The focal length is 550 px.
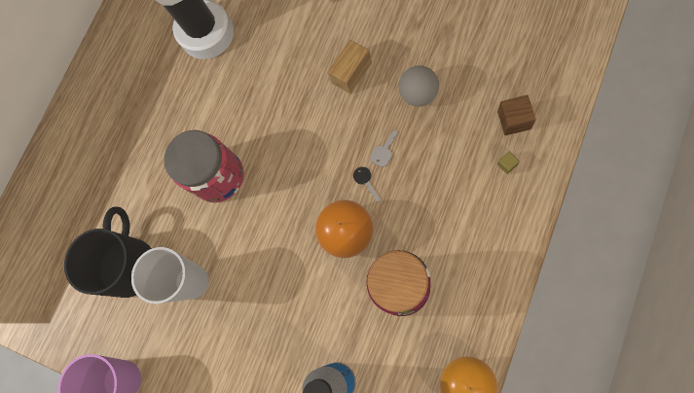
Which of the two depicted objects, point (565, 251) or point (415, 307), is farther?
point (565, 251)

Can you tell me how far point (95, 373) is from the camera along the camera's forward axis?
0.741 meters

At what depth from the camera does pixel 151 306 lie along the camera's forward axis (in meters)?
0.778

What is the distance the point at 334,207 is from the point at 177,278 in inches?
10.03

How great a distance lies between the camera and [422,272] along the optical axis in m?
0.635

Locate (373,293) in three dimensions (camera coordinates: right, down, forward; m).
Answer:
(0.031, 0.113, 0.638)

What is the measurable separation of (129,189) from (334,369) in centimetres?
41.9

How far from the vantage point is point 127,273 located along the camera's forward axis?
0.722m

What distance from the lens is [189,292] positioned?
2.332 feet

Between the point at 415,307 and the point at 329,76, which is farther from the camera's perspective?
the point at 329,76

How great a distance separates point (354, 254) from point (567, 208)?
87.1cm

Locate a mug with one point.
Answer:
(104, 259)

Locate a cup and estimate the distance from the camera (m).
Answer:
(96,385), 0.744 m

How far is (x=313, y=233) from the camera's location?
76.9cm

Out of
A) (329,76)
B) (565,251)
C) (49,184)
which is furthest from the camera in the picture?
(565,251)

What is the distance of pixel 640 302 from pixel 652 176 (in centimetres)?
32.8

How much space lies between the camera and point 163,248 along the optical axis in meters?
0.688

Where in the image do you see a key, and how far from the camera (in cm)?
(365, 179), 77.4 cm

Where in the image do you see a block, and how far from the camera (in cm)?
(349, 66), 77.6 cm

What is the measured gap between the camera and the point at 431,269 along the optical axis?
2.410 ft

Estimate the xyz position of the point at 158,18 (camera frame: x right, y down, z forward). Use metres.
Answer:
(-0.302, -0.285, 0.889)
